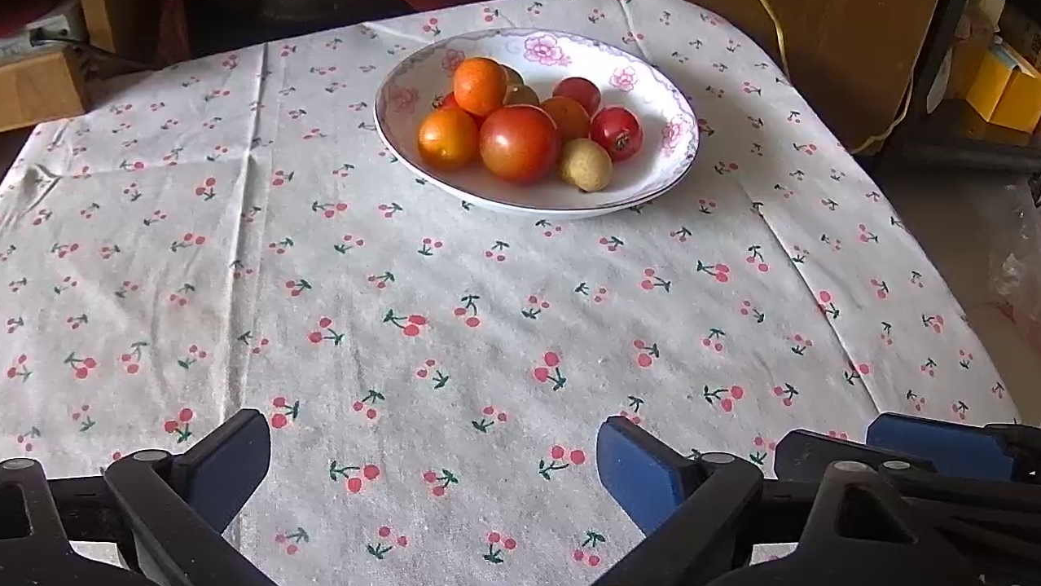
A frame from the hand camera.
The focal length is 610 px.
is the small orange at (476, 81) narrow enough for a gripper opening of 1 cm?
1. Yes 2. No
2
Is the tomato at (517, 139) more than 8.6 cm wide?
1. No 2. Yes
1
